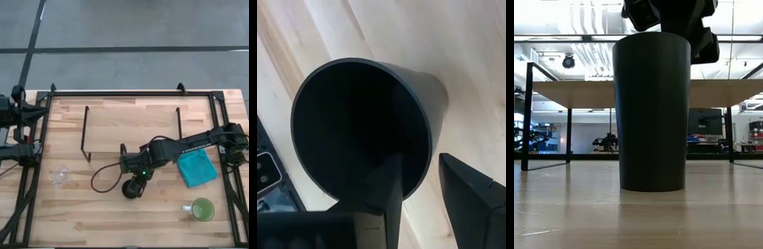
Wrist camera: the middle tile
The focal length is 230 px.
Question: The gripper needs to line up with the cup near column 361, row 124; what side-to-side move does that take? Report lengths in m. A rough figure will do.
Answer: 0.05 meters to the left.

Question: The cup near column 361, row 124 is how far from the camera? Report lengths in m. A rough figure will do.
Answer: 0.19 meters.

